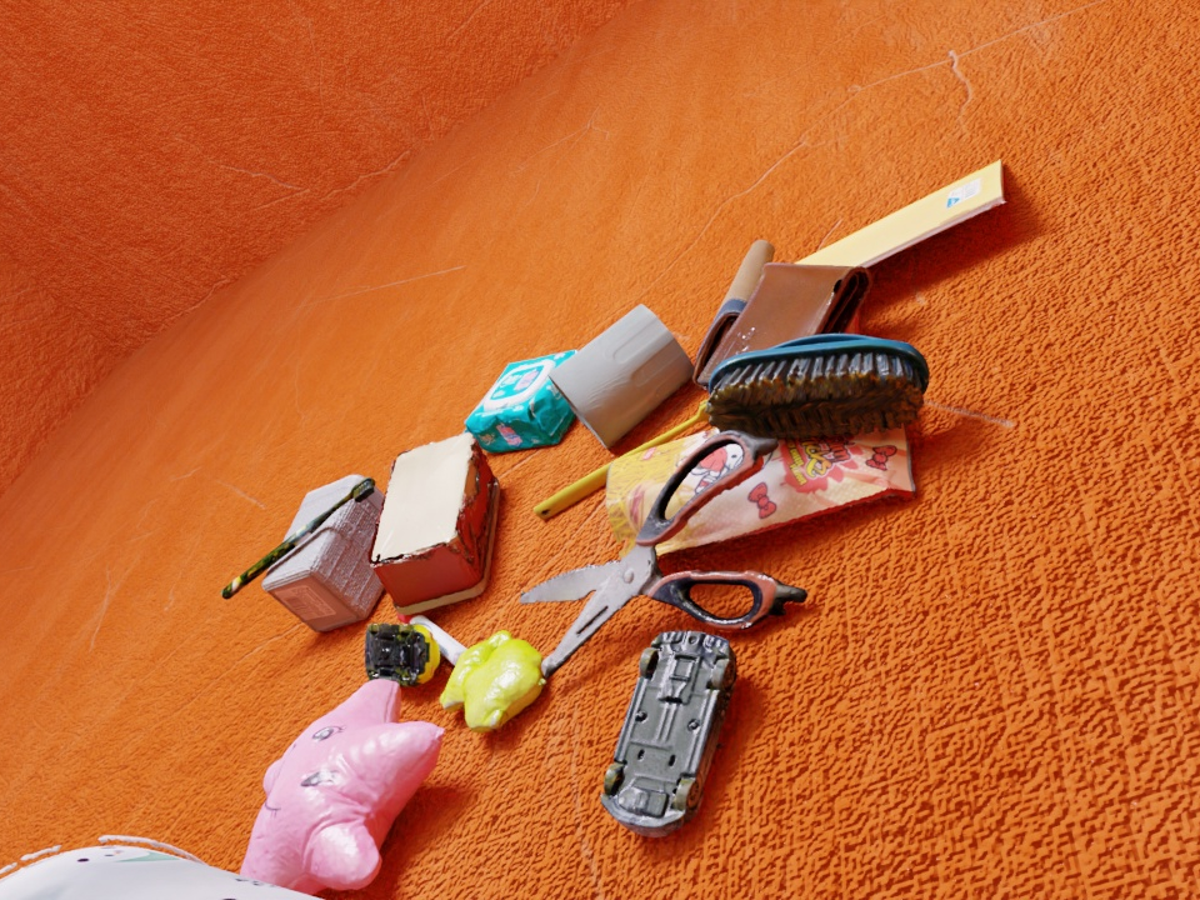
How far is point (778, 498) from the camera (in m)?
0.744
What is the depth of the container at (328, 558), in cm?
107.6
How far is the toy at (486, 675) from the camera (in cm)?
80.9
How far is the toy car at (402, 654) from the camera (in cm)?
90.8
